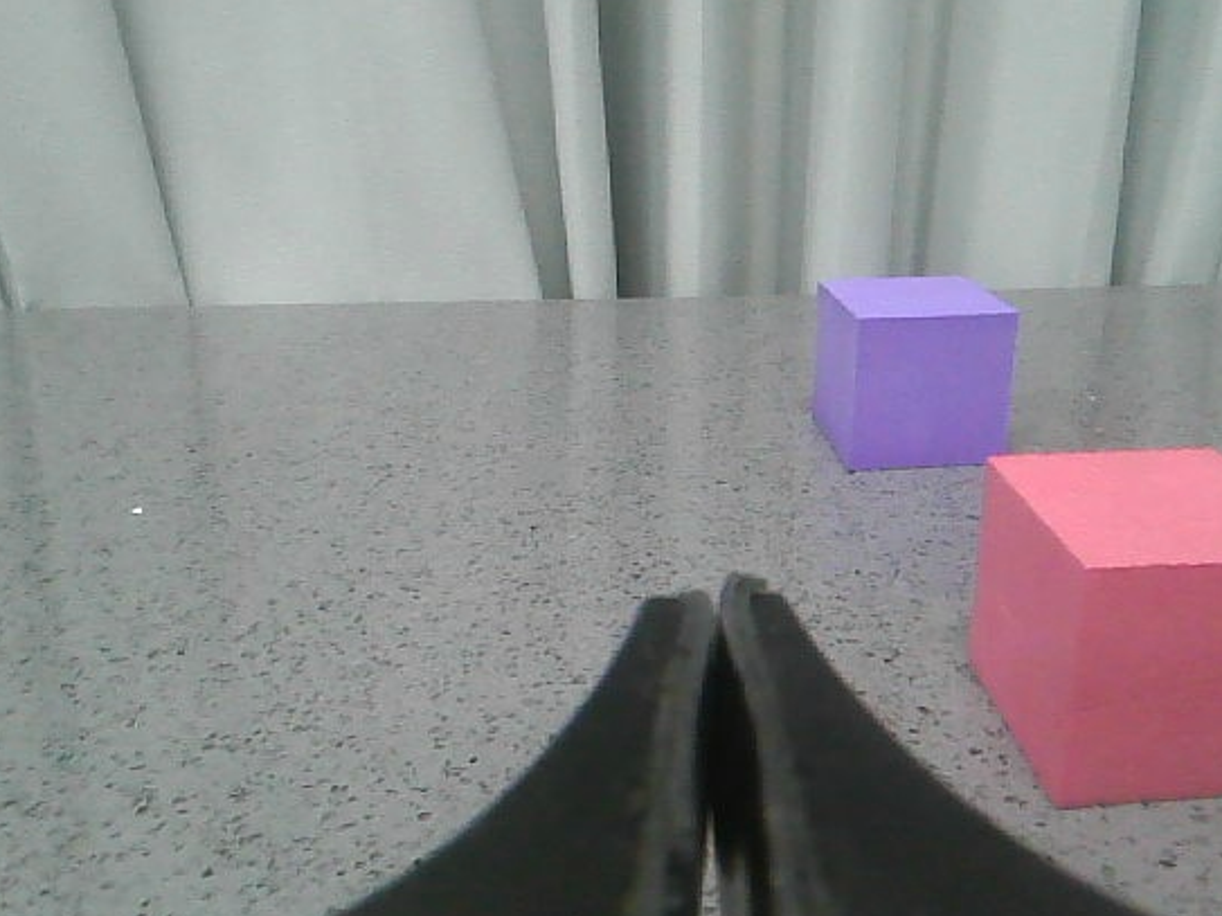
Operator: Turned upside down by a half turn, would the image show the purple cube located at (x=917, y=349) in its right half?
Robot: no
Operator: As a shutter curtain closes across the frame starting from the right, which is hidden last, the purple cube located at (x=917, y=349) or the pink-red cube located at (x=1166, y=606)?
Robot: the purple cube
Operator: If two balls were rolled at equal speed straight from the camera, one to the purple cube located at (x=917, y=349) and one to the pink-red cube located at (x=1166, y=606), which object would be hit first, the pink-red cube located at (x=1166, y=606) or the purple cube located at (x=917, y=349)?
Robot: the pink-red cube
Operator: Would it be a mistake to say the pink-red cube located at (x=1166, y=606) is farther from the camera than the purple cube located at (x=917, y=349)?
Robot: yes
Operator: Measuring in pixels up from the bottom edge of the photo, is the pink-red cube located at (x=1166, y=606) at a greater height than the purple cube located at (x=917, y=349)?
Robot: no
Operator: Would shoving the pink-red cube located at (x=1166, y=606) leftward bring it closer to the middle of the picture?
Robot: yes
